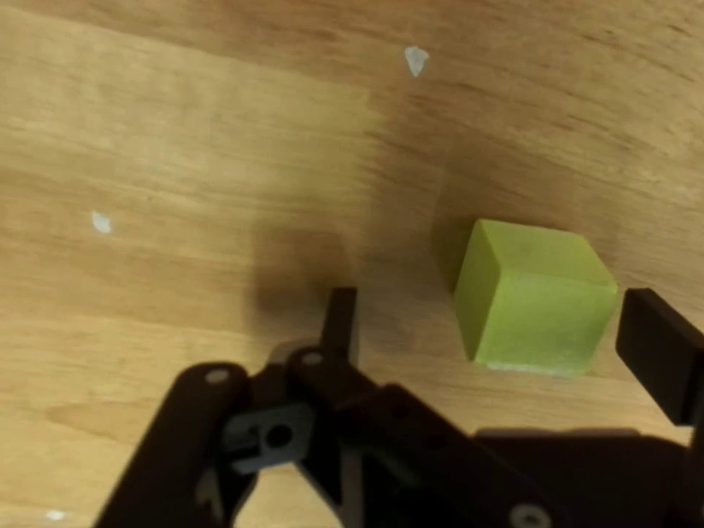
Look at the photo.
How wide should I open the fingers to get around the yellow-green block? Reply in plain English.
My estimate is 0.044 metres.
